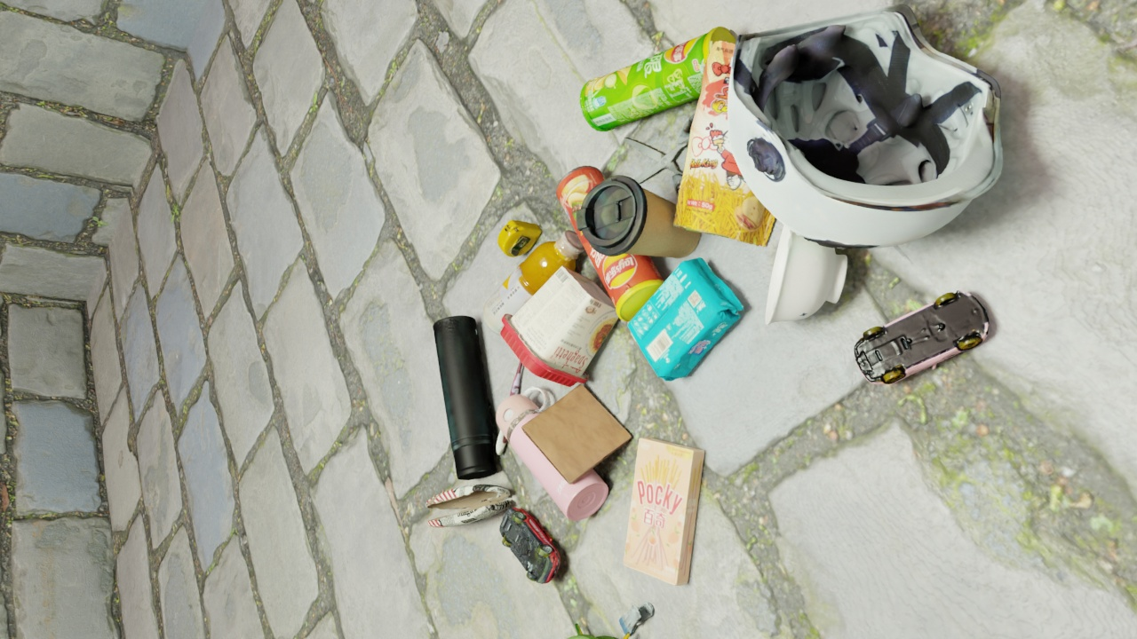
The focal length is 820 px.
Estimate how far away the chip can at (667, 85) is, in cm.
101.3
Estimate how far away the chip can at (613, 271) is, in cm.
104.2
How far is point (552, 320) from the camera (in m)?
1.01
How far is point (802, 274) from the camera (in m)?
0.79
